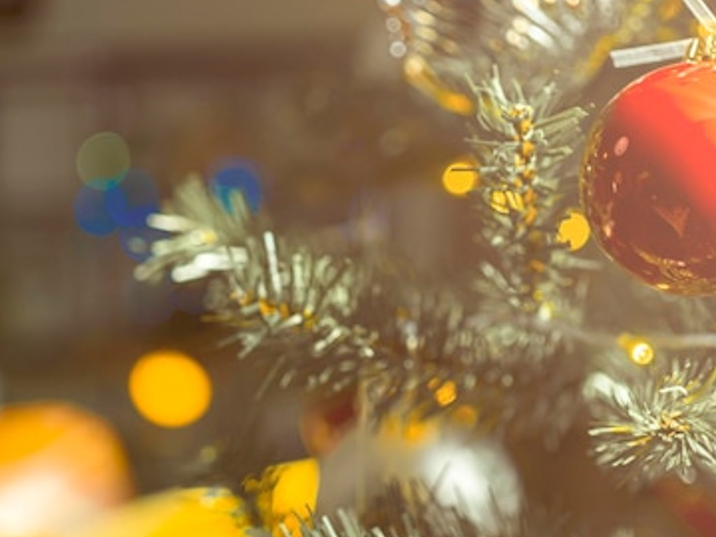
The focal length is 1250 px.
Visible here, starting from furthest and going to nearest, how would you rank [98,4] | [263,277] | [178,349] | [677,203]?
[98,4] > [178,349] > [263,277] > [677,203]

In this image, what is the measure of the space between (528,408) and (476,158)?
0.17 meters

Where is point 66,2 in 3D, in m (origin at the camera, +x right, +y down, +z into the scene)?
(-1.27, -1.16, 5.46)

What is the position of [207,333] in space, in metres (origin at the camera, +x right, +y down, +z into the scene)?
(-0.08, 0.03, 0.66)

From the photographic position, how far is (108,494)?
1759 millimetres

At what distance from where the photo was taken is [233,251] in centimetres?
57

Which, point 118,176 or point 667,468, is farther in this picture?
point 118,176

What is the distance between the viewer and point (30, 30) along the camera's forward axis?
548cm

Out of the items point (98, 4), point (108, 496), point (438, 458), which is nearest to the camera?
point (438, 458)

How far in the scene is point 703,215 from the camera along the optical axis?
0.40 meters

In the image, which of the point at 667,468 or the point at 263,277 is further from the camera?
the point at 263,277

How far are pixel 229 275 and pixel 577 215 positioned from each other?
154mm

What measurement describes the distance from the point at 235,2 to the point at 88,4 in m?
0.66

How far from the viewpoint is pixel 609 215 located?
0.42 meters

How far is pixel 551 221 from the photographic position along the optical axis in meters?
0.51

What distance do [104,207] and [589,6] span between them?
512 cm

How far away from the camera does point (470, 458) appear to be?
81 cm

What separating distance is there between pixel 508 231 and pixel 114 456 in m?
1.45

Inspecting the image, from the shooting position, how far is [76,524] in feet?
5.42

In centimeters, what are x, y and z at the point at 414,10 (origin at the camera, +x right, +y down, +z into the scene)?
(3, -14, 68)

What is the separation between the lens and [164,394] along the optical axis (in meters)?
2.70

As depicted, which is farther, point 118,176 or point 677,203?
point 118,176

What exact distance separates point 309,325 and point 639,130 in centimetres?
20
